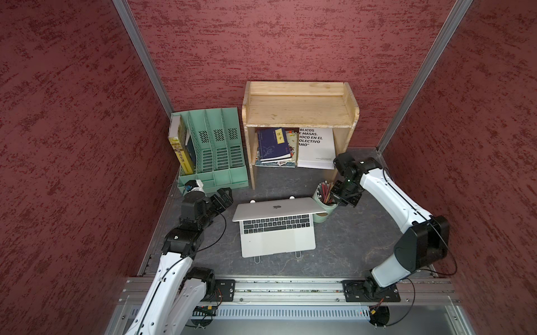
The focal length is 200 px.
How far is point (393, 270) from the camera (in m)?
0.561
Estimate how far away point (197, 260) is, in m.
0.829
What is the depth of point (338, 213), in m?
0.963
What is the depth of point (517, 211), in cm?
56.6
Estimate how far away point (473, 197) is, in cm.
68.8
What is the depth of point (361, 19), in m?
0.755
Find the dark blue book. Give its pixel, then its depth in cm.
(273, 144), 90.8 cm
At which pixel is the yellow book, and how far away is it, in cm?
(177, 134), 91.2 cm
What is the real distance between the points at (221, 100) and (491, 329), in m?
1.327
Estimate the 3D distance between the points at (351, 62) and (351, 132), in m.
0.359
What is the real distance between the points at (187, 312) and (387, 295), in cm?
68.4
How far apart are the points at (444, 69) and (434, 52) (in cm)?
8.2
